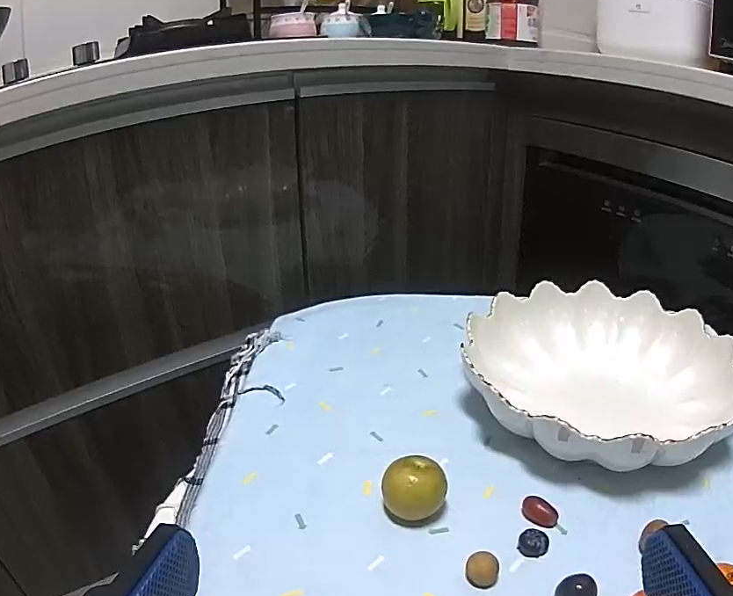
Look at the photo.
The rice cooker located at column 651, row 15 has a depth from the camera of 79 centimeters.
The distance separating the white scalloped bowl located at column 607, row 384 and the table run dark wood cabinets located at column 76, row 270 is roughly 61 centimeters.
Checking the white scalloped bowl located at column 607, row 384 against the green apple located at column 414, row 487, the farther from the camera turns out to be the white scalloped bowl.
